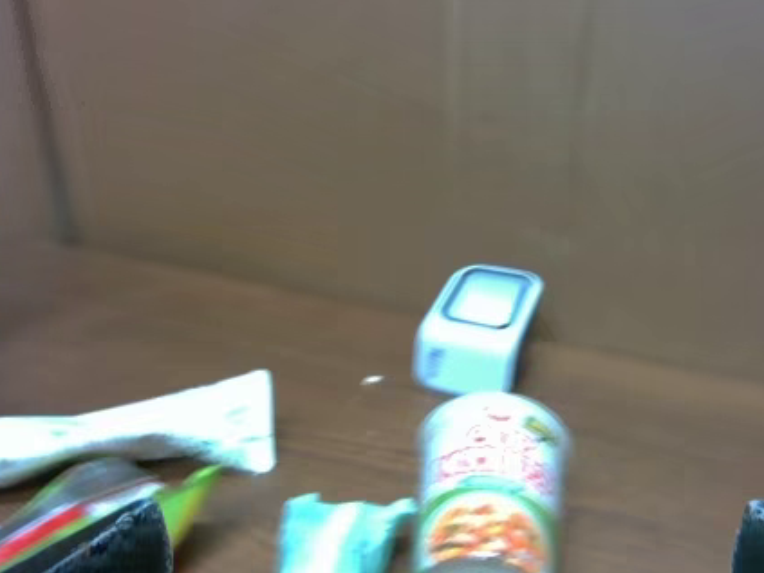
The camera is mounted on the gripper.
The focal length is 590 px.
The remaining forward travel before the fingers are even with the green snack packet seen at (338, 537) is 16.7 cm.
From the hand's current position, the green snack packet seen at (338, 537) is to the left.
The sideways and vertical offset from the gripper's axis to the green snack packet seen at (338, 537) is 6.1 cm to the left and 16.9 cm down.
